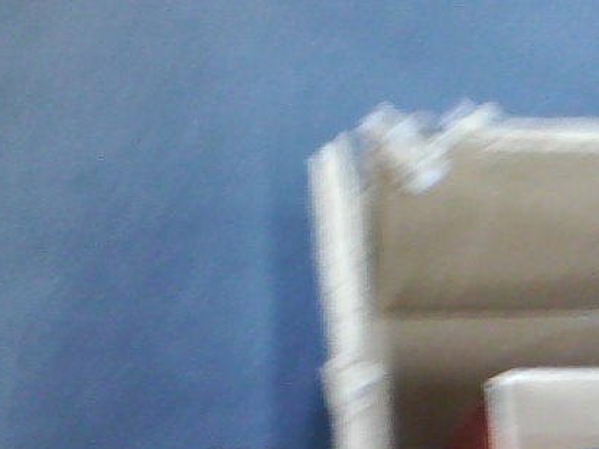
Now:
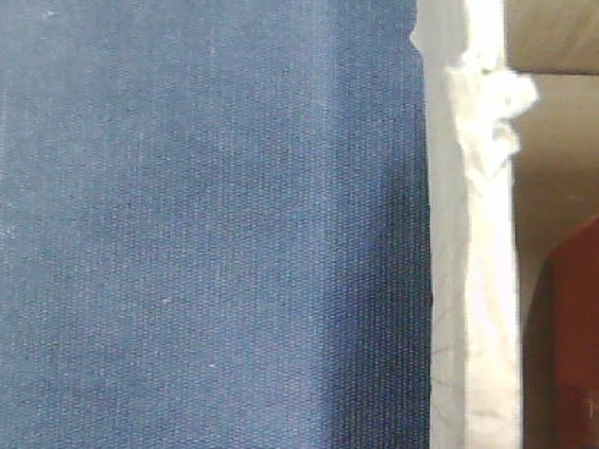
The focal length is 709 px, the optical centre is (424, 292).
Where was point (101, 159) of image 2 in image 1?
[99, 384]
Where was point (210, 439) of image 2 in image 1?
out of view
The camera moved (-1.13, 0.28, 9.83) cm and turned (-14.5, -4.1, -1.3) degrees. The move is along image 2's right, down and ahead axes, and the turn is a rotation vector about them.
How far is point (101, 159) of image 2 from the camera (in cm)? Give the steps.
In image 1: (99, 384)
Lens distortion: small
With the camera's turn undone = (99, 384) rotated by (14.5, 4.1, 1.3) degrees = (159, 197)
Disparity in x = 159 - 101 = 58 px
Pixels from centre = 159 - 424 = -265 px
Depth = (focal length * move right - pixels from centre * move ahead) / disparity = (709 * (-1.13) - (-265) * 9.83) / 58 = (-801.17 - (-2604.95)) / 58 = 1803.78 / 58 = 31.1 cm
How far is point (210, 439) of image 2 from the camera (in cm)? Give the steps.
In image 1: out of view, so can't triangulate
Estimated depth ≈ 29.8 cm
